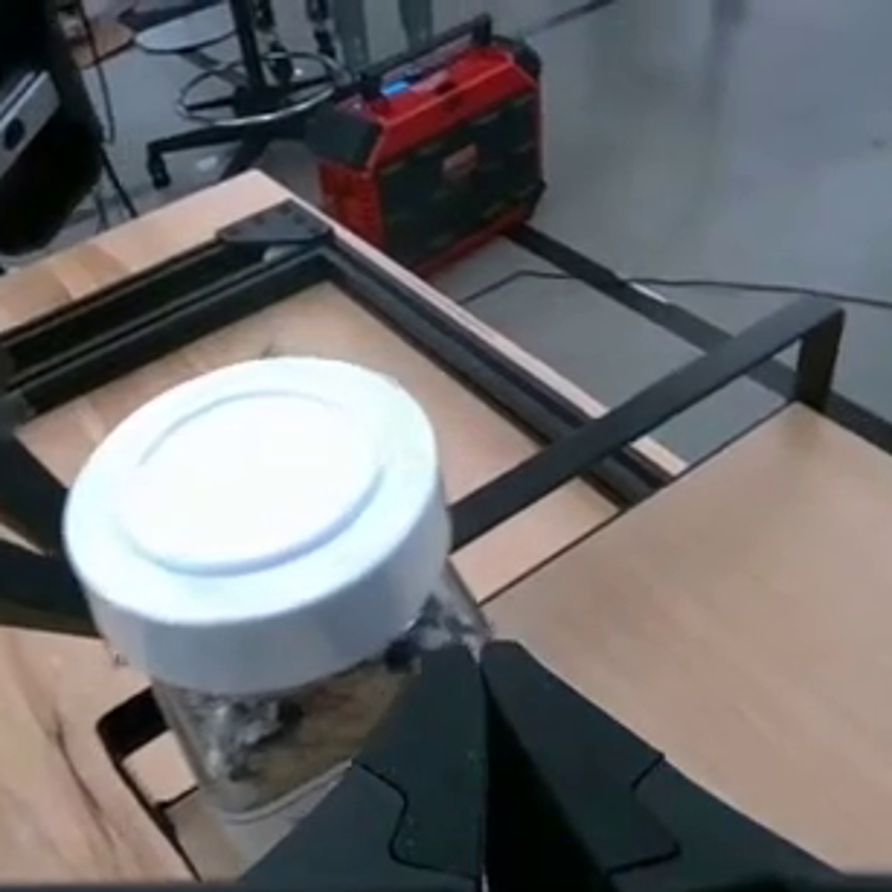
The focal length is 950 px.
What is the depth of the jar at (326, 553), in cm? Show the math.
Actual span: about 3.9 cm
Edges: (140, 668), (440, 485)
Span in the image = sqrt((440 - 140)^2 + (668 - 485)^2) = 351 px
Depth = focal length * actual span / span in the image = 950 * 3.9 / 351 = 10.6 cm
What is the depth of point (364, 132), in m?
1.831
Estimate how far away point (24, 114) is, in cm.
19.2
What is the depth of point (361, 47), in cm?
260.1
